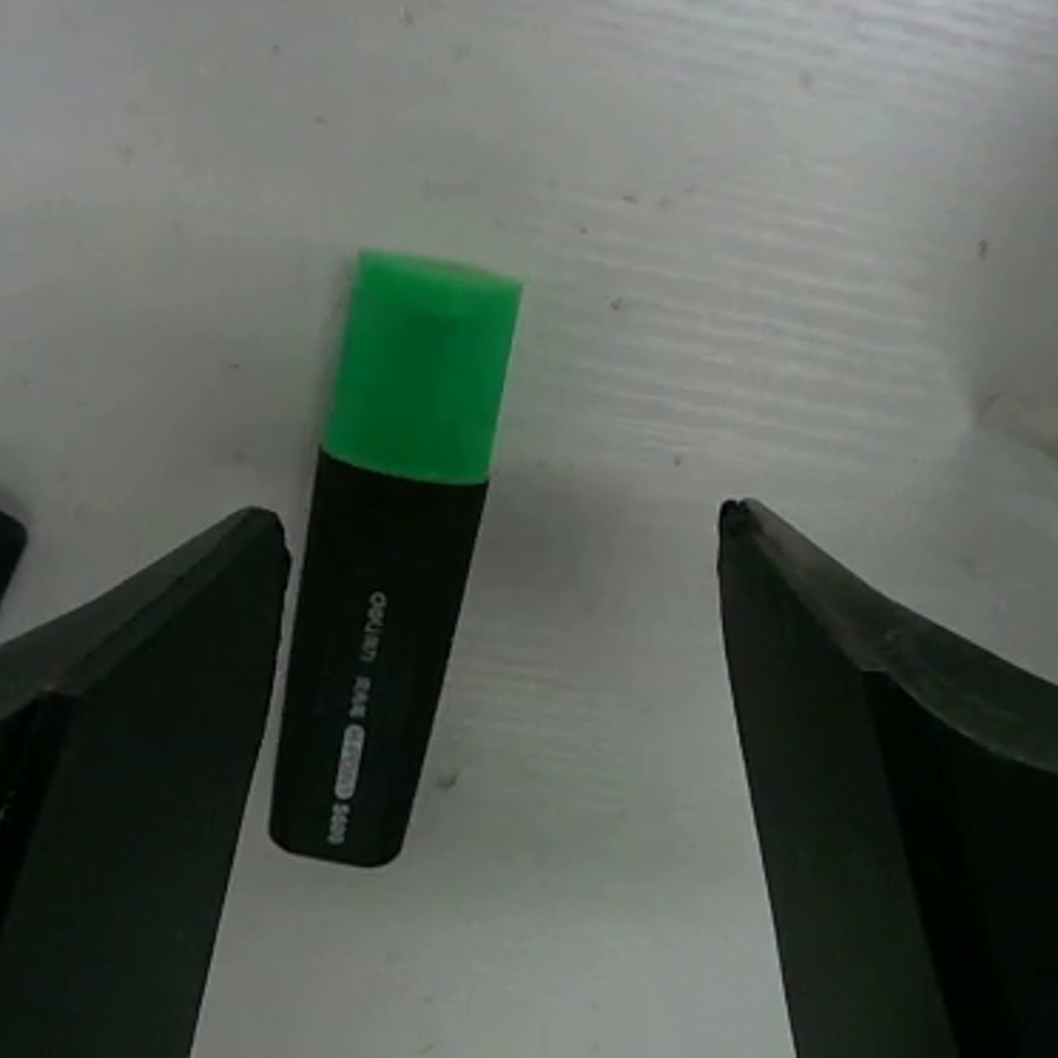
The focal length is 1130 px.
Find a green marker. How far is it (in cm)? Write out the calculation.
Position in the image: (391, 661)
Opposite edges: (331, 859), (440, 266)
Apparent size = √((440 − 331)² + (859 − 266)²) = 603 px
Real size ≈ 10.2 cm
Depth = focal length × real size ÷ apparent size = 1130 × 10.2 ÷ 603 = 19.1 cm
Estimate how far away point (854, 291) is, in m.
0.184
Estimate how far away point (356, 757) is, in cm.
18.5
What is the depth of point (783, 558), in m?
0.119
